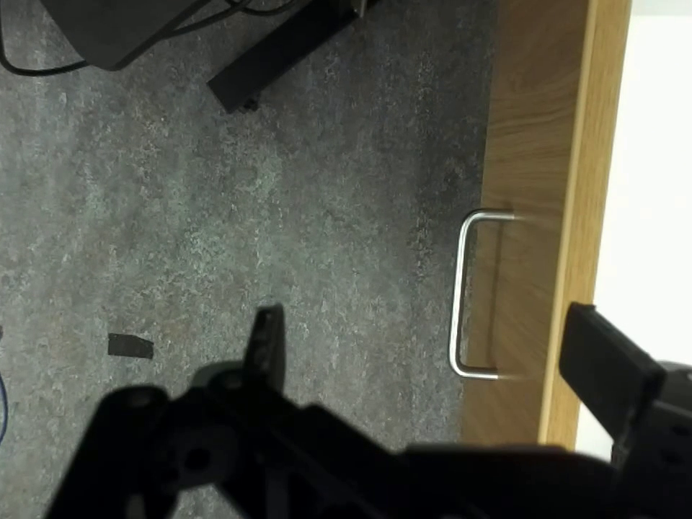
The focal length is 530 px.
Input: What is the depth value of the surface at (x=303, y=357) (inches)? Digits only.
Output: 44.9
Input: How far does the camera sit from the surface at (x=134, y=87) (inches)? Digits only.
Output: 41.5
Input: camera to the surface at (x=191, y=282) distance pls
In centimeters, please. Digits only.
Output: 111.7
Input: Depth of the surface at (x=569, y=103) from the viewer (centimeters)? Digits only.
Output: 25.4
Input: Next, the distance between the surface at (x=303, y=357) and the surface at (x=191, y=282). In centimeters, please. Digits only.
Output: 28.9
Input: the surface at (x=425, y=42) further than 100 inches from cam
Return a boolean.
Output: false
